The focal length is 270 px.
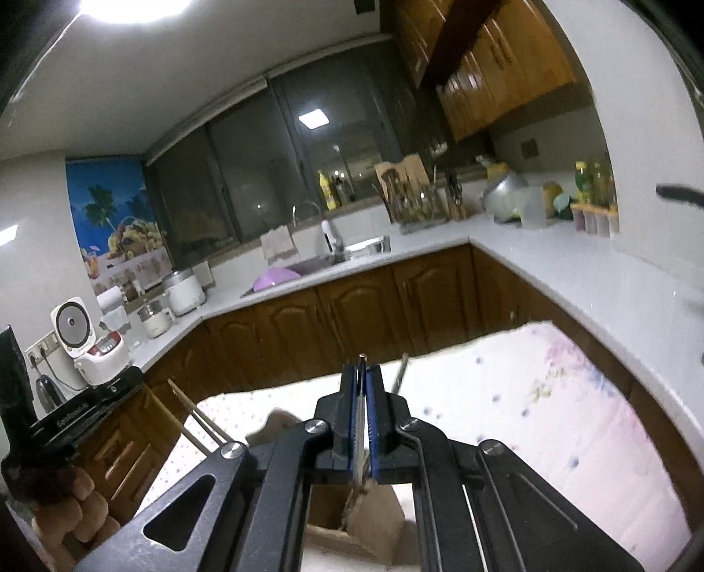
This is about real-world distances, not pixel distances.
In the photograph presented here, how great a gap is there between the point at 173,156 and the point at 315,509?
2.552m

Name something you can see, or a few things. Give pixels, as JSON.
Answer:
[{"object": "thin metal utensil handle", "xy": [361, 414]}]

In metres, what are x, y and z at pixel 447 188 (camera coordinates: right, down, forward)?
(0.486, -0.612, 1.319)

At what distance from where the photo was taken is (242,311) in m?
1.298

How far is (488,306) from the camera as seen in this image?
3.464 ft

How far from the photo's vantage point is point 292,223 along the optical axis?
5.474ft

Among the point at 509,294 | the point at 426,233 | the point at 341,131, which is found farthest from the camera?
the point at 341,131

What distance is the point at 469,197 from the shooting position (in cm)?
143.6

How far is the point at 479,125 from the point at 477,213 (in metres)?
0.561

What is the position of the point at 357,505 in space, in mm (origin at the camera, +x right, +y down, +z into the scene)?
(0, 137, 146)

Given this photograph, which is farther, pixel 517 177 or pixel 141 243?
pixel 141 243

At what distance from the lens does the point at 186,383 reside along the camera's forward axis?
110.9cm

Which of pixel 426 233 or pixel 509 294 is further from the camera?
pixel 426 233

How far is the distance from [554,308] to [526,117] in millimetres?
916

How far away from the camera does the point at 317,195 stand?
1.720 m

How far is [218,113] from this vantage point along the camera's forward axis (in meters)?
1.487

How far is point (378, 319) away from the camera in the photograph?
1243 mm

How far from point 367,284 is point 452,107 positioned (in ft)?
3.833
